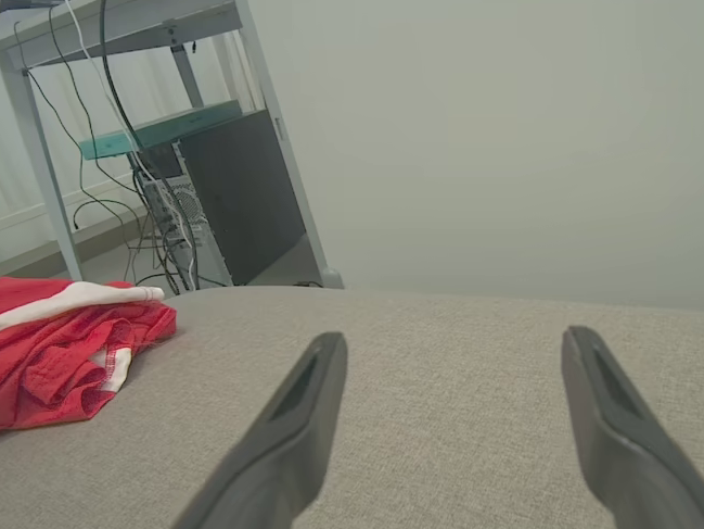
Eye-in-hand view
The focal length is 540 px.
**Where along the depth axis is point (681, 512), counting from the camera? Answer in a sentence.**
Point (681, 512) lies at roughly 6.0 cm from the camera.

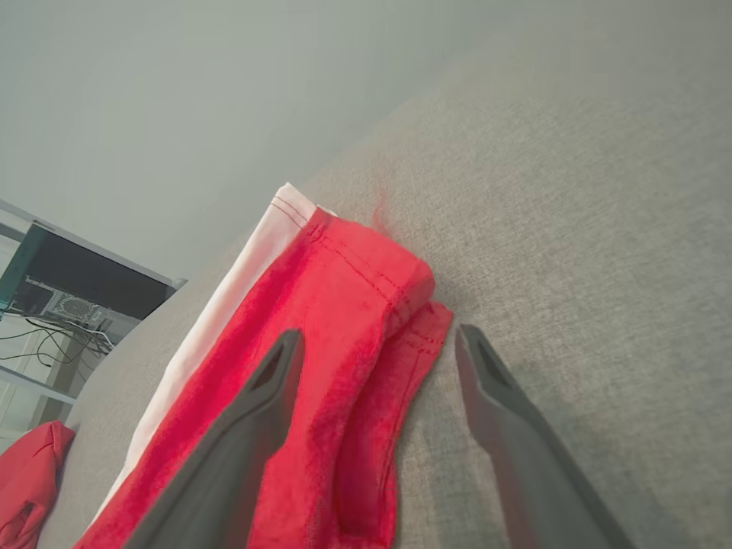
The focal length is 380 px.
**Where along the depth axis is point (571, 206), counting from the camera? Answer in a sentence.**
Point (571, 206) lies at roughly 13.2 cm from the camera.

